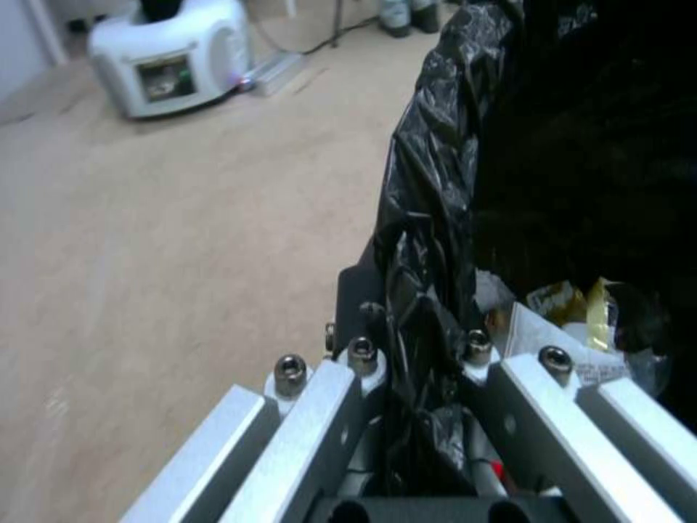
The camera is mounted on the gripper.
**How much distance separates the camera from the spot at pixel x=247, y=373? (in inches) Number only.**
22.3

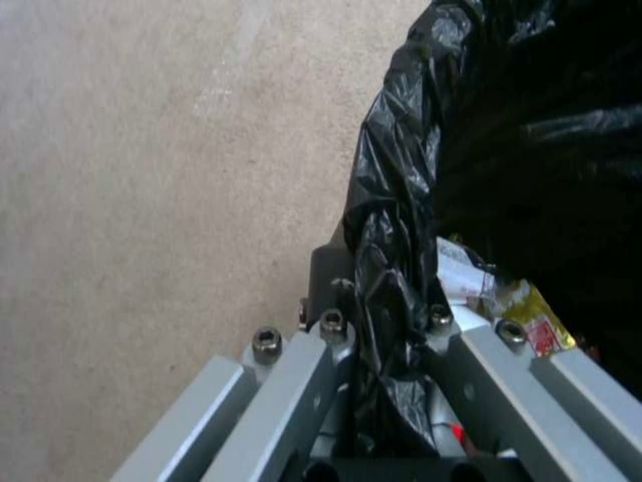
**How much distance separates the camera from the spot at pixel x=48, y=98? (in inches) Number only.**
18.7

